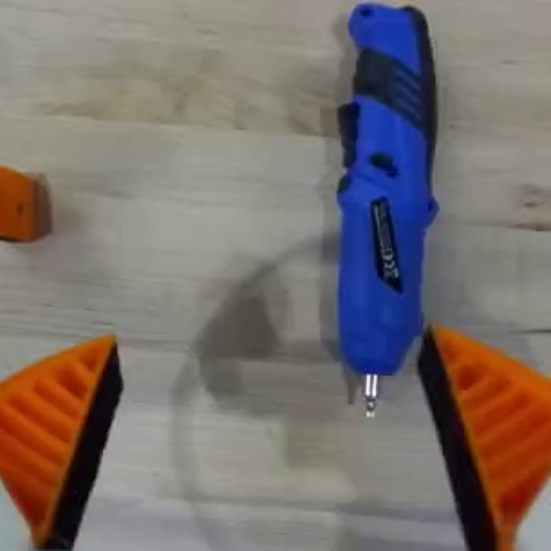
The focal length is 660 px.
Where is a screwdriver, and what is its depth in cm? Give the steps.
Location: (385, 181)
Opposite edges: (340, 209), (436, 209)
Apparent span = 436 - 340 = 96 px
Actual span ≈ 5.3 cm
Depth = focal length * actual span / apparent span = 660 * 5.3 / 96 = 36.4 cm
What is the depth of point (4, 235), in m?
0.36
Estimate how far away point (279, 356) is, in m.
0.40
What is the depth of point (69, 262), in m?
0.41
